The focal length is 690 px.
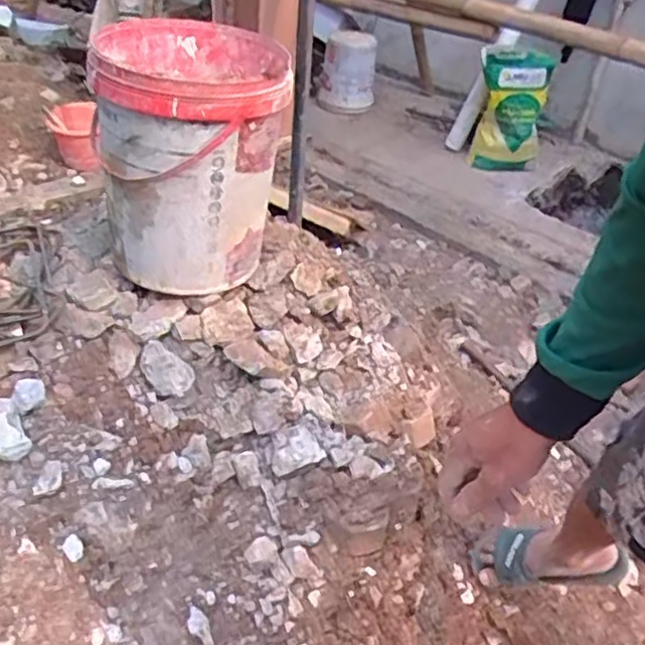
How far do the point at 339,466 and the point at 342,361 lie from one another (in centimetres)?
22.0

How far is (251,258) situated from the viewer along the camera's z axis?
1.222m

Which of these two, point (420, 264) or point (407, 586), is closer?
point (407, 586)

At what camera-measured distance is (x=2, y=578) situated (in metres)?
0.819

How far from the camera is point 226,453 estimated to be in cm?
112.2

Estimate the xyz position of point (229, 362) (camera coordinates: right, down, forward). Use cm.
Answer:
(-16.2, 7.0, 119.4)

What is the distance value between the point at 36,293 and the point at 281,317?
42.7cm

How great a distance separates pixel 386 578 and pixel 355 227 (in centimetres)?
165.6

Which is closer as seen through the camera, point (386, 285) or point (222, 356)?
point (222, 356)

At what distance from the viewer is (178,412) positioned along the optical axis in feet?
3.635

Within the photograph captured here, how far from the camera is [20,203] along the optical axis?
266.5 cm

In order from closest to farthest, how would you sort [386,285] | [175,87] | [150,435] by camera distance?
1. [175,87]
2. [150,435]
3. [386,285]

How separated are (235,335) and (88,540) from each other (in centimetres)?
43.0

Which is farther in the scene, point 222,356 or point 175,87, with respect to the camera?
point 222,356

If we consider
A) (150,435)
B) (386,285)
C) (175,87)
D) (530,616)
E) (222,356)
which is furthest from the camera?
(386,285)

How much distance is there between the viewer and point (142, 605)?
92.8 cm

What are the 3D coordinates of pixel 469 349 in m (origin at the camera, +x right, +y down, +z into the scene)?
(0.436, 0.081, 2.065)

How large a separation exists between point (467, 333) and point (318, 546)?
1.185m

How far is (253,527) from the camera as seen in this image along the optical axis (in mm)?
1132

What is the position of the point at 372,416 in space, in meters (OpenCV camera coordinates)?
(0.087, 0.163, 1.205)

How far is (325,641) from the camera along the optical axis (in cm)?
106.7

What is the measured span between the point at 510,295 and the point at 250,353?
1498 millimetres

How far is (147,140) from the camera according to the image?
99.8 centimetres
